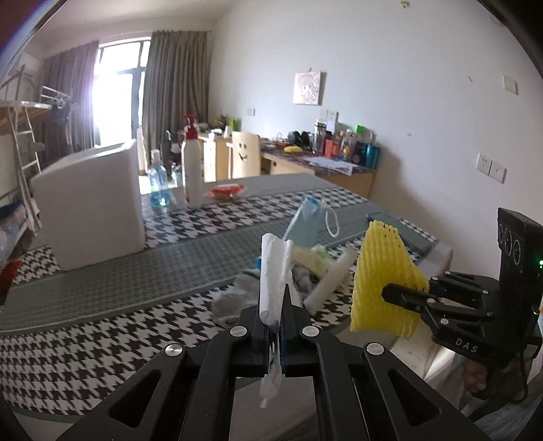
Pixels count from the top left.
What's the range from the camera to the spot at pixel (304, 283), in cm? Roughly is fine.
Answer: It's about 24 centimetres away.
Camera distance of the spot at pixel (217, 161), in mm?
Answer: The depth is 1787 millimetres.
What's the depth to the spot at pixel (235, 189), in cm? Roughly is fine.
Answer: Somewhere near 47 centimetres.
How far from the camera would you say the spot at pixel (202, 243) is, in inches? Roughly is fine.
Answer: Close to 13 inches.
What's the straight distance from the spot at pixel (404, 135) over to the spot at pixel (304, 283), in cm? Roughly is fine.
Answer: ~118 centimetres
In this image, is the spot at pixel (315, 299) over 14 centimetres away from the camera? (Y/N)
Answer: Y
